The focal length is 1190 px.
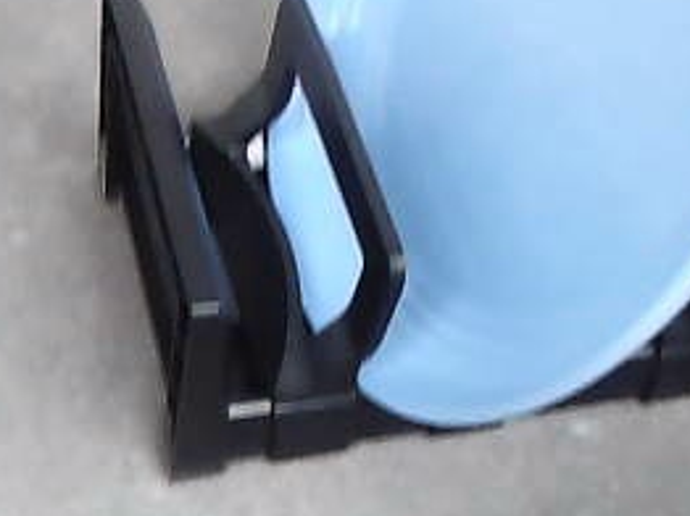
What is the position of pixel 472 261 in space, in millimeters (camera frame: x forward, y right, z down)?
(348, 37, 1)

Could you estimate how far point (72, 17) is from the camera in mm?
456

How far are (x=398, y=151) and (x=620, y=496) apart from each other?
0.126 m

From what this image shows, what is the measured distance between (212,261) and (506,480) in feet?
0.410

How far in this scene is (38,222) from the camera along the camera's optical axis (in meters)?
0.391

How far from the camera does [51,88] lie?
1.414 ft

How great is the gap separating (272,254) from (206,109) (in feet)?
0.307

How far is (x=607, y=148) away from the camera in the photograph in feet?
1.015

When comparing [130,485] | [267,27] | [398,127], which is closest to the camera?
[130,485]

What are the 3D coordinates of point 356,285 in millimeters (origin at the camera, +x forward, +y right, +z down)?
(322, 3, 7)

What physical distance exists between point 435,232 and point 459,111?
0.036 m

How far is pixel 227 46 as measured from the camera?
1.510 feet

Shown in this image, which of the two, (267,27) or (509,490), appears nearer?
(509,490)

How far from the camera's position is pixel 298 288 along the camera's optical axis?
357 millimetres

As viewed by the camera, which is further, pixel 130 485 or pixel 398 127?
pixel 398 127

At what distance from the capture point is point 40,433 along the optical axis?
0.341m

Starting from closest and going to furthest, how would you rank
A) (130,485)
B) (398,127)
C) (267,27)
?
(130,485) < (398,127) < (267,27)

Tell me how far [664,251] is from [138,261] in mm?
175

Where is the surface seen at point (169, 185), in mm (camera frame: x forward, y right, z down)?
(304, -44, -18)

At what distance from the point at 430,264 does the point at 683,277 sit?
10.7cm

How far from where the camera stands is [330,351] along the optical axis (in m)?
0.335

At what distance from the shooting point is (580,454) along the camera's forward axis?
1.209 ft
